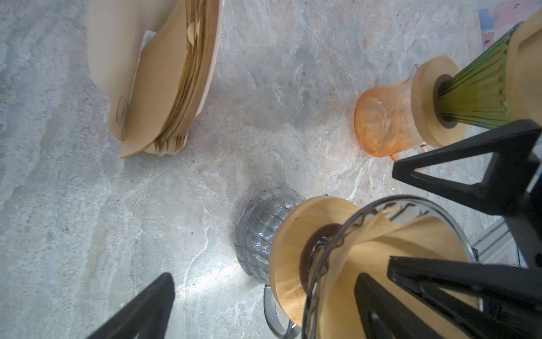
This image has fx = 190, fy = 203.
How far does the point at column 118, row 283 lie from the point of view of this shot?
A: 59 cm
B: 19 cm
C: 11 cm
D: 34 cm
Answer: B
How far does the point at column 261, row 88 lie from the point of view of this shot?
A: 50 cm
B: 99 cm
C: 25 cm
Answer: C
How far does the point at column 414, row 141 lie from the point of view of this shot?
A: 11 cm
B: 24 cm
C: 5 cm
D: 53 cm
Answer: B
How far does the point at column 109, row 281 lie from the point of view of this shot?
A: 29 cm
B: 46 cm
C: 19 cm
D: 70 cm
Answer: C
